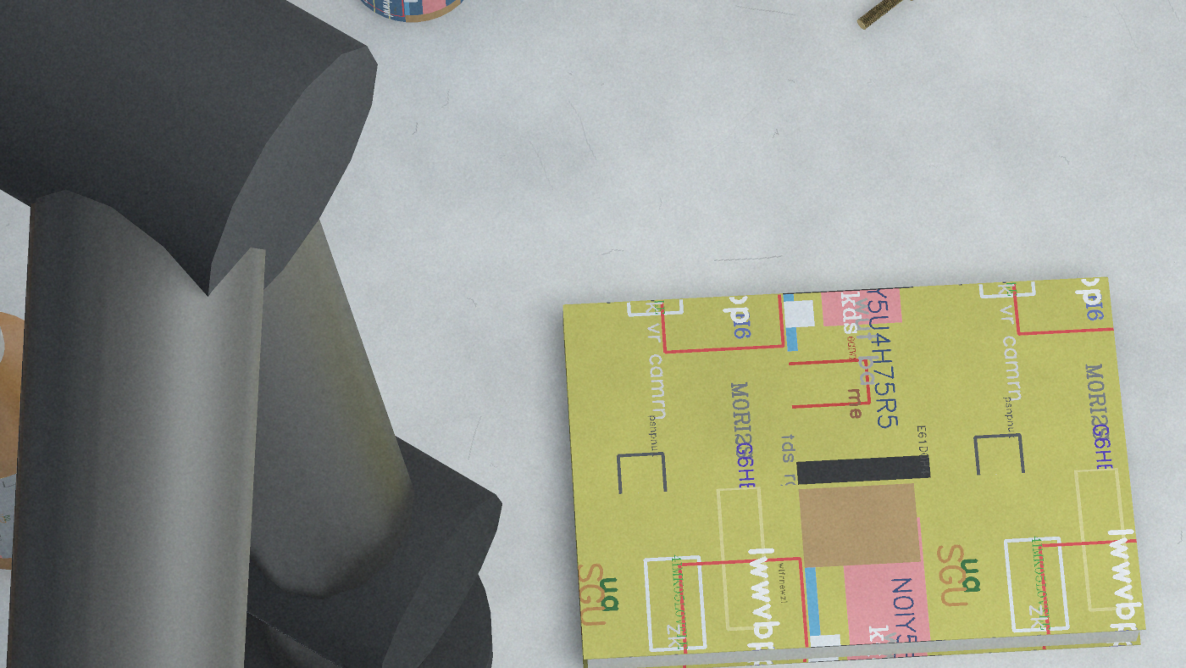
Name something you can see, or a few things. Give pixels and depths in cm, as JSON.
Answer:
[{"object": "book", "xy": [850, 475], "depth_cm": 206.5}]

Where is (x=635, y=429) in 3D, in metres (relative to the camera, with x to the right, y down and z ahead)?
(0.019, 0.042, 2.073)

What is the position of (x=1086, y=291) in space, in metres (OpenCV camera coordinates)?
(0.220, -0.019, 2.099)

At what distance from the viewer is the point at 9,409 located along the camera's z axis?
1.941 metres

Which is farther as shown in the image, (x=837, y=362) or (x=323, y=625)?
(x=837, y=362)

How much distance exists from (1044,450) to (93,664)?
76.2 centimetres

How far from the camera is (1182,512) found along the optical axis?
2081 millimetres

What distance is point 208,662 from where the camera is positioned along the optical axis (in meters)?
1.405

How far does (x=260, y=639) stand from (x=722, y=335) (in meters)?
0.249

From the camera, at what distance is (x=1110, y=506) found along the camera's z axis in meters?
2.060

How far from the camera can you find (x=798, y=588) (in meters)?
2.045

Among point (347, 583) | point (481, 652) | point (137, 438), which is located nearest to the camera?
point (137, 438)

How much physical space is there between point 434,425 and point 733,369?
13.6 centimetres

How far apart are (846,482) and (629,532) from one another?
98mm

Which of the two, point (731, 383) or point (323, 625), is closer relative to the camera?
point (323, 625)

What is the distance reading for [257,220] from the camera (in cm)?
140.5

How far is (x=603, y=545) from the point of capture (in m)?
2.052

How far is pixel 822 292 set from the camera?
2.100 m
